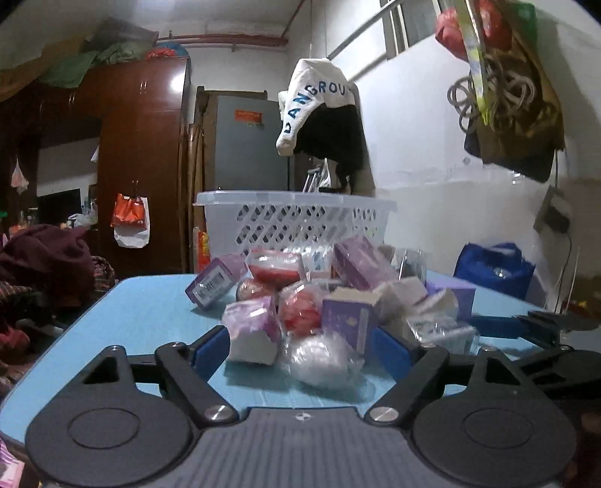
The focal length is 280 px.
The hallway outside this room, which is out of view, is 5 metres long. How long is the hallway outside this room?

The hallway is 5 metres long.

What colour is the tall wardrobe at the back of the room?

The wardrobe is dark reddish brown.

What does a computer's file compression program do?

Makes files take up less space

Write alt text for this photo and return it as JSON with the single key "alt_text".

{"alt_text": "A black gripper in front of a pile of small boxes and wrapped items on a light blue table, with a pale slotted basket behind them in a cluttered room."}

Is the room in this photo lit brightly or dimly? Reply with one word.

Dimly

which of the blue table @ (124, 319) and the spot at pixel (316, 359) does the camera see from farther away

Depth comparison of the blue table @ (124, 319) and the spot at pixel (316, 359): the farther is the blue table @ (124, 319).

